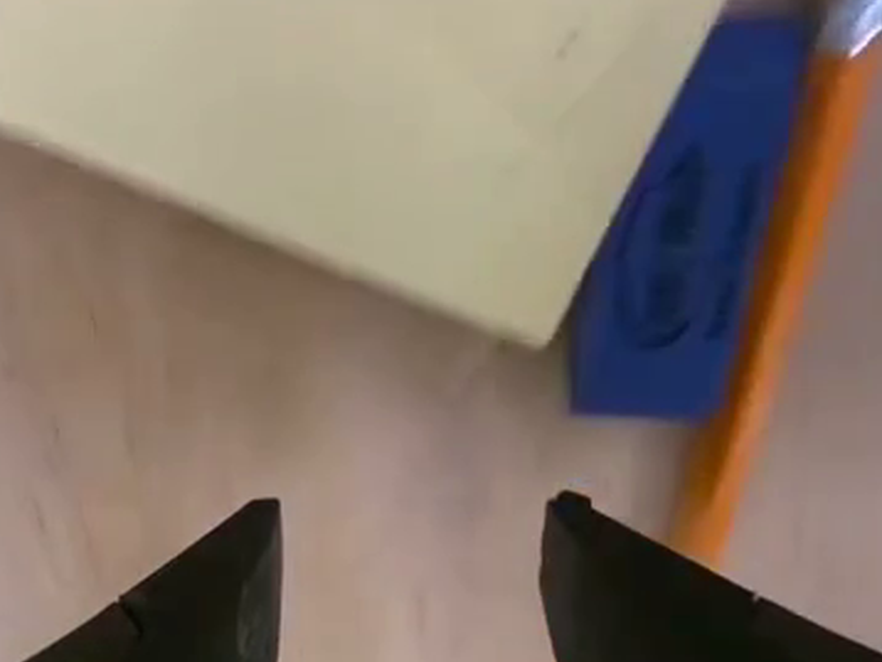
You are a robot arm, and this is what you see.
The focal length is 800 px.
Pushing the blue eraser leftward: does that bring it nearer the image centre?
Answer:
yes
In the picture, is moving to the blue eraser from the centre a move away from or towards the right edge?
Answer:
towards
